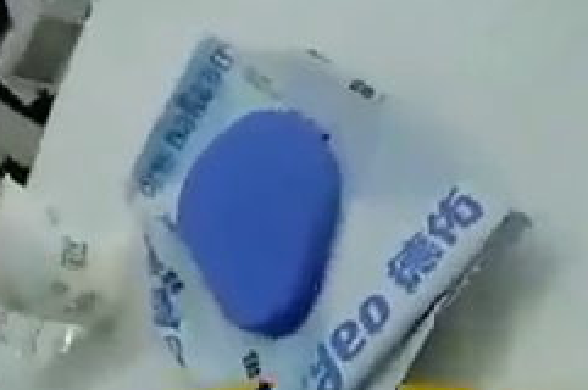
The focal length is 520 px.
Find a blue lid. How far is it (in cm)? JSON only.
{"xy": [259, 191], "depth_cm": 19.7}
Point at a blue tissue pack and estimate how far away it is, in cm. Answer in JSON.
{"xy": [313, 223], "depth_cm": 16.9}
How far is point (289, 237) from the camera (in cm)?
17.4
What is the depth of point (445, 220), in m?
0.129
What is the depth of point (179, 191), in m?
0.250
